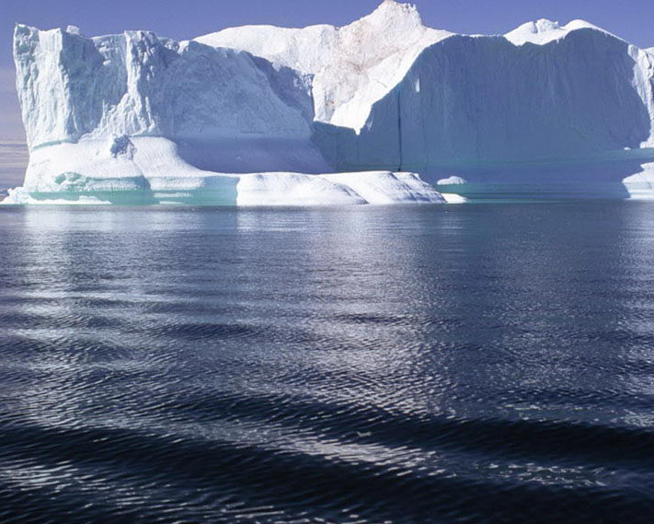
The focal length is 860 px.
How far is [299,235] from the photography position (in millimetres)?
37306

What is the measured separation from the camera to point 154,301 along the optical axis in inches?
678

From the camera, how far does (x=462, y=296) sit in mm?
17409

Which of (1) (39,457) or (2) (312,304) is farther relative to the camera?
(2) (312,304)

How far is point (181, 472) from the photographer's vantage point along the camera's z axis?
679 centimetres

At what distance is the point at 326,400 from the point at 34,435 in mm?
2795

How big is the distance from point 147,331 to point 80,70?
60.7 metres

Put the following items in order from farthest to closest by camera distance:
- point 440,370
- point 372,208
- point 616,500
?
point 372,208
point 440,370
point 616,500

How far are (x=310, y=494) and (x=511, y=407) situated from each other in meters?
3.07

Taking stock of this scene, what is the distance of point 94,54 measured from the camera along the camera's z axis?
69641mm

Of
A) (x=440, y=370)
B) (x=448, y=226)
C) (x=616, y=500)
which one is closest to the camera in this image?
(x=616, y=500)

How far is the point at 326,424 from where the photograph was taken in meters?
8.12

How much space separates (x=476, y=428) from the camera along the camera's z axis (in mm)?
7921

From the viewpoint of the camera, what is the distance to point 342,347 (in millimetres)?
11865

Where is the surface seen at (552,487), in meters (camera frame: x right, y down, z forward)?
(1.65, 1.64, 6.36)

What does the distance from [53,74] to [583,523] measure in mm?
70098

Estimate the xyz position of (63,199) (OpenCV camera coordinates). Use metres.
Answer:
(-21.83, -5.28, 72.63)

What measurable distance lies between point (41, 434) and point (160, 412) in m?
1.13

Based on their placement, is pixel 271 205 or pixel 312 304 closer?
pixel 312 304

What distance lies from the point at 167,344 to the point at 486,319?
208 inches

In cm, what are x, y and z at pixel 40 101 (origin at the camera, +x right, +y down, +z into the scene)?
(-2359, -1322, 7133)

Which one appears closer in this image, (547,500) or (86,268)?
(547,500)

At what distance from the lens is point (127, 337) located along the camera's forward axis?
42.8 ft
